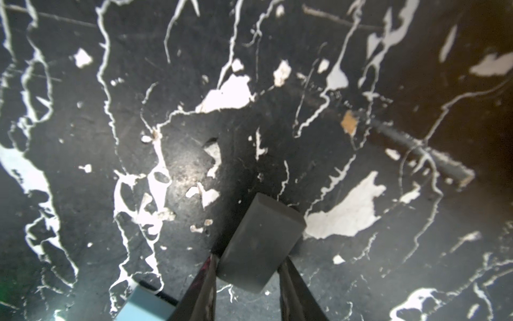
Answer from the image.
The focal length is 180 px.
teleop here, will the dark eraser near (271, 226) fit between the pads at 1 centimetre open?
(A) No
(B) Yes

A

Can u tell how long the dark eraser near (271, 226) is
(A) 4.6 centimetres
(B) 9.0 centimetres
(C) 17.5 centimetres

A

How far back from the lens is the dark eraser near (271, 226)?
(A) 5.4 centimetres
(B) 8.0 centimetres

B

